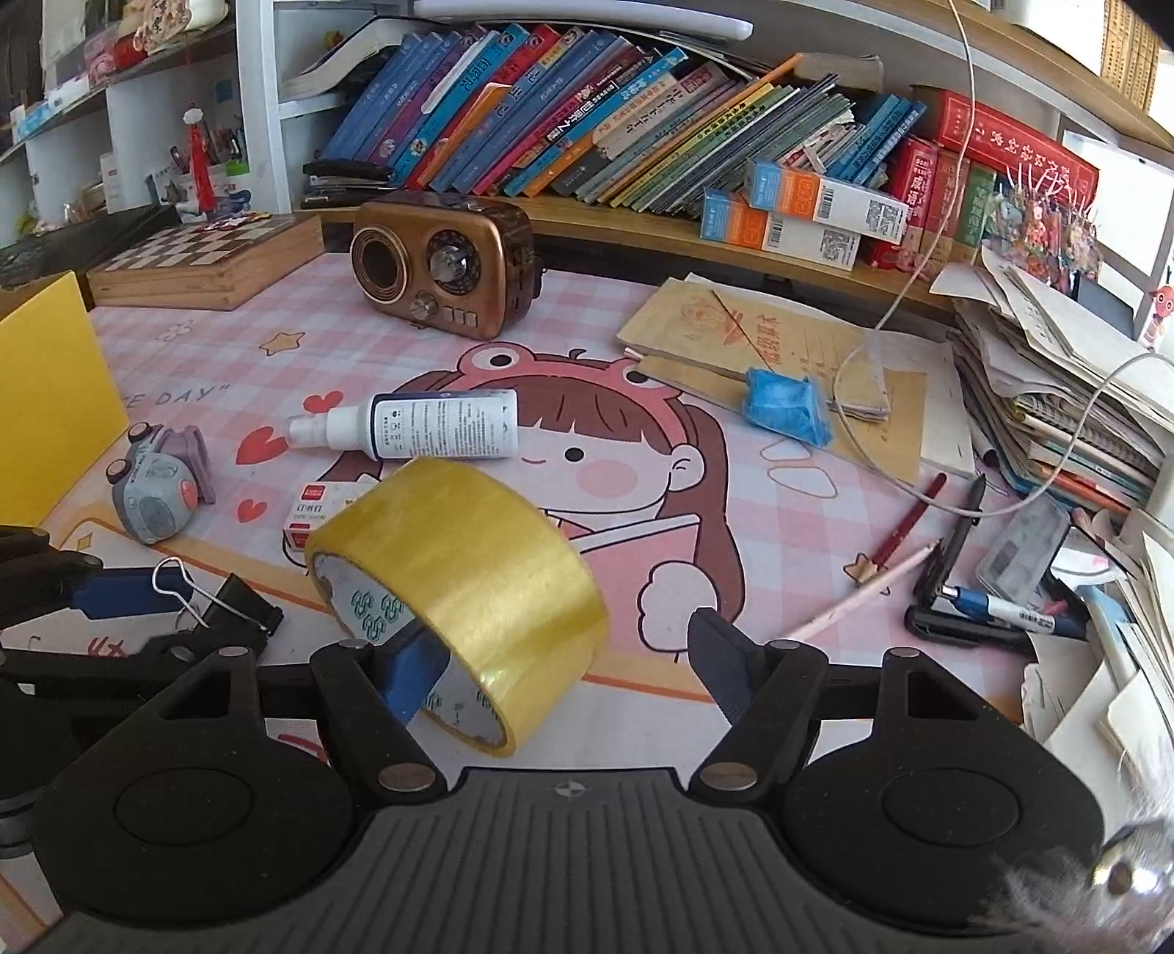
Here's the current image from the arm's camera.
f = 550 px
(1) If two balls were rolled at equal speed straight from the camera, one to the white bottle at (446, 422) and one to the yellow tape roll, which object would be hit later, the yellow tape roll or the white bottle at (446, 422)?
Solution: the white bottle
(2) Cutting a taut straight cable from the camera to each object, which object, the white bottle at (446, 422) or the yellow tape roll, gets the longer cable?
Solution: the white bottle
